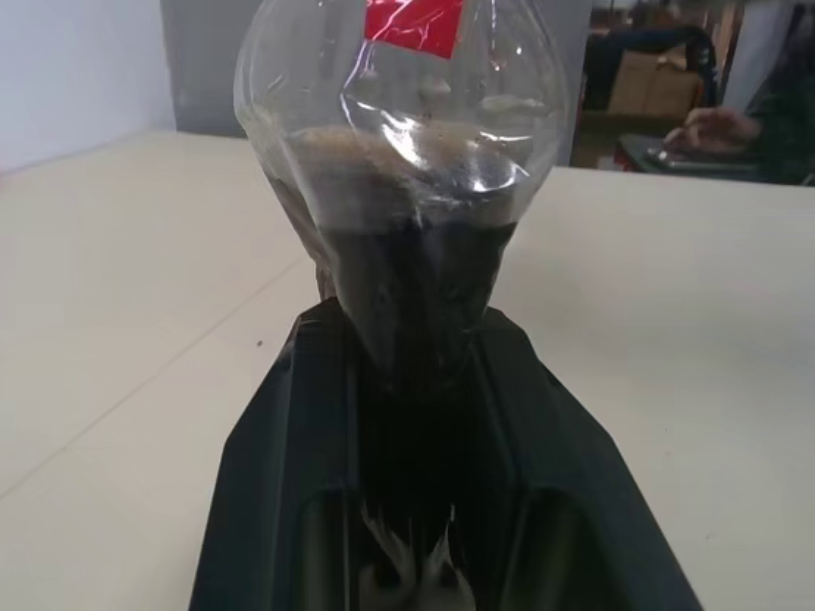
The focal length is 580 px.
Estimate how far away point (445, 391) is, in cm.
6.7
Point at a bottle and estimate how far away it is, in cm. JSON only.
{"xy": [401, 188], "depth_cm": 6.2}
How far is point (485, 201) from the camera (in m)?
0.063
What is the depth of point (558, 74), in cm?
7.3
